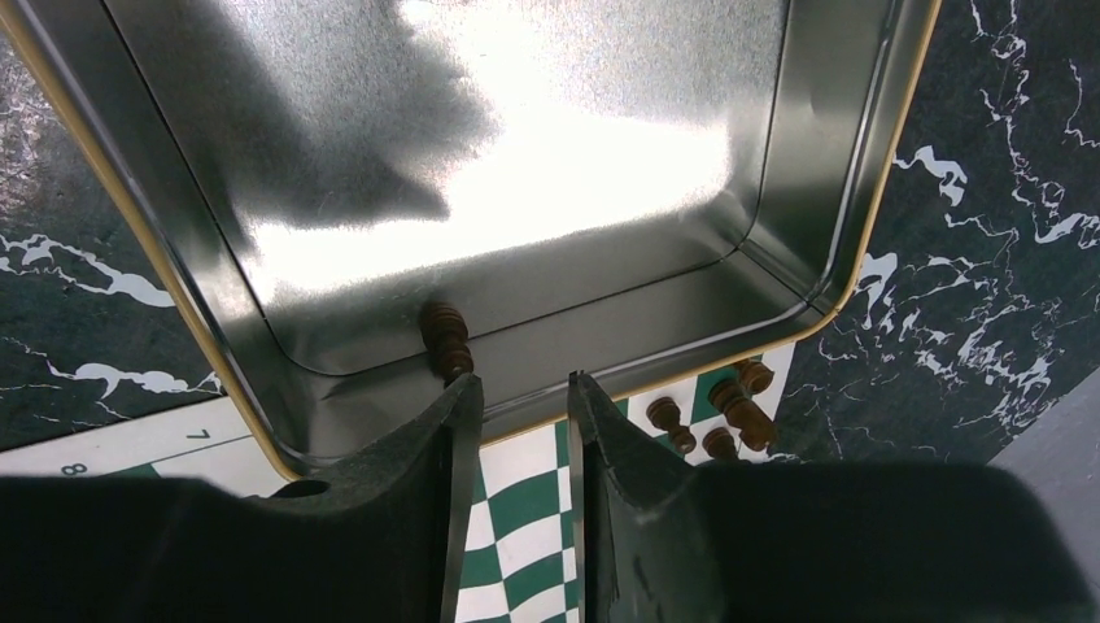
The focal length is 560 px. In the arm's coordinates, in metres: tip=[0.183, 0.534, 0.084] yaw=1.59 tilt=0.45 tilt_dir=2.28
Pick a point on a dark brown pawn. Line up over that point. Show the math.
Dark brown pawn: pixel (445, 331)
Spot straight below the gripper: (466, 280)
Error right in the picture ≈ -0.010 m
Error up in the picture ≈ -0.014 m
Picture right, in the arm's axes = (cos(yaw), sin(yaw)) = (cos(1.59), sin(1.59)) = (-0.019, 1.000)
Picture up, in the arm's axes = (-sin(yaw), cos(yaw)) = (-1.000, -0.019)
Move = error right × picture right + error up × picture up = -0.010 × (-0.019, 1.000) + (-0.014) × (-1.000, -0.019) = (0.014, -0.010) m
Target = tip + move = (0.183, 0.534) + (0.014, -0.010) = (0.197, 0.524) m
Length of the move = √(0.014² + (-0.010)²) = 0.017 m
Already lined up (within 0.02 m)? 0.017 < 0.02, so yes
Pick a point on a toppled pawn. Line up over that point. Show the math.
Toppled pawn: pixel (662, 412)
Spot straight below the gripper: (466, 280)
Error right in the picture ≈ 0.089 m
Error up in the picture ≈ -0.091 m
Picture right, in the arm's axes = (cos(yaw), sin(yaw)) = (cos(1.59), sin(1.59)) = (-0.019, 1.000)
Picture up, in the arm's axes = (-sin(yaw), cos(yaw)) = (-1.000, -0.019)
Move = error right × picture right + error up × picture up = 0.089 × (-0.019, 1.000) + (-0.091) × (-1.000, -0.019) = (0.089, 0.091) m
Target = tip + move = (0.183, 0.534) + (0.089, 0.091) = (0.272, 0.625) m
Length of the move = √(0.089² + 0.091²) = 0.127 m
Already lined up (within 0.02 m)? 0.127 ≥ 0.02, so no
